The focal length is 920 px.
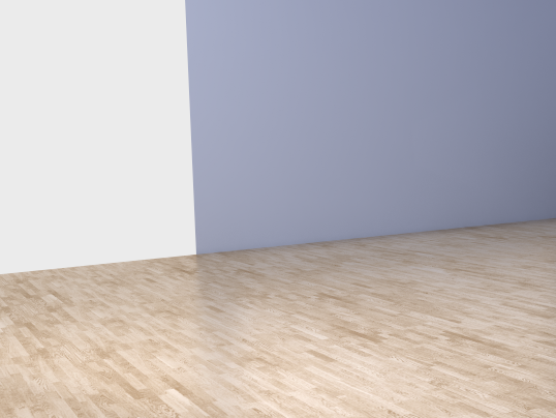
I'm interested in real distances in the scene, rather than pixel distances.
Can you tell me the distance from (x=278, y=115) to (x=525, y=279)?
2.50 meters

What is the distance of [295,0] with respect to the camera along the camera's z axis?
20.7ft

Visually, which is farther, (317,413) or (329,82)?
(329,82)

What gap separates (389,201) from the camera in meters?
6.69

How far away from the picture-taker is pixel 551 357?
2.85 meters

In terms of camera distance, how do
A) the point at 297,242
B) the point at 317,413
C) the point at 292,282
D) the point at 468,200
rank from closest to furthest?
the point at 317,413 → the point at 292,282 → the point at 297,242 → the point at 468,200

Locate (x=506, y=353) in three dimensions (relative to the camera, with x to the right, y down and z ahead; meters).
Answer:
(0.74, 0.46, 2.94)

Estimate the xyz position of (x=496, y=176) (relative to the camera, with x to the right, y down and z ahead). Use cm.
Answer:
(171, -25, 705)

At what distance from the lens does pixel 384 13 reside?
6.60 m

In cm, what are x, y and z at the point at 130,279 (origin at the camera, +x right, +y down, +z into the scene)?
(-79, 38, 513)

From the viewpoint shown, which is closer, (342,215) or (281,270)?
(281,270)

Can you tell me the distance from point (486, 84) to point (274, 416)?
16.5 ft

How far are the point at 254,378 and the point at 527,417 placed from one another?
0.89 meters

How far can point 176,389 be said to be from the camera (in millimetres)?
2777

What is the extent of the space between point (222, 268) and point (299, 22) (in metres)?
1.96

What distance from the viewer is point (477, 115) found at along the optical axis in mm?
6955

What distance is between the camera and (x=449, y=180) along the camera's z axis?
6880mm

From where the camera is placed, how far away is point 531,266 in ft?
15.6

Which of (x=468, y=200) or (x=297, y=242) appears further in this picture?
(x=468, y=200)

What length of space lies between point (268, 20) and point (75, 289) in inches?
93.8

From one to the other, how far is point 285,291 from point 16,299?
1.34 m

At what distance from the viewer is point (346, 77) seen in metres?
6.51

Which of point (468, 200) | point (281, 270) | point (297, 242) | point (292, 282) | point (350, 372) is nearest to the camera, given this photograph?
point (350, 372)
